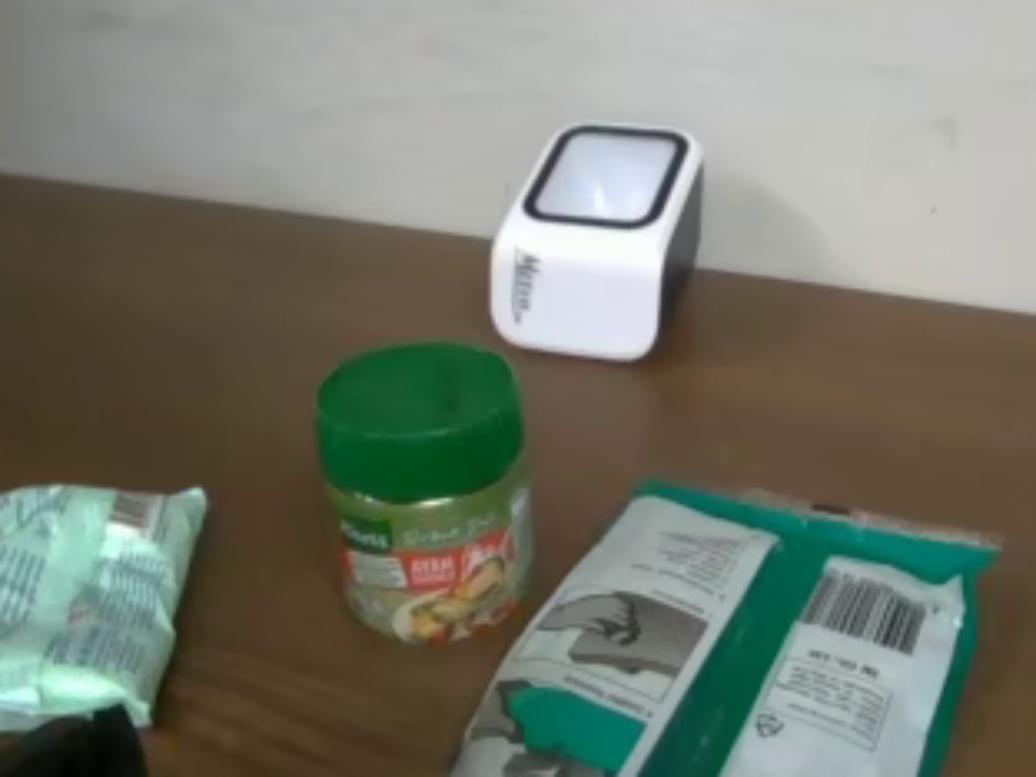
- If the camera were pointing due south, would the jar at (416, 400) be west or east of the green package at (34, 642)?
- West.
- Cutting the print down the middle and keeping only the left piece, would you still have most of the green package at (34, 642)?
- Yes.
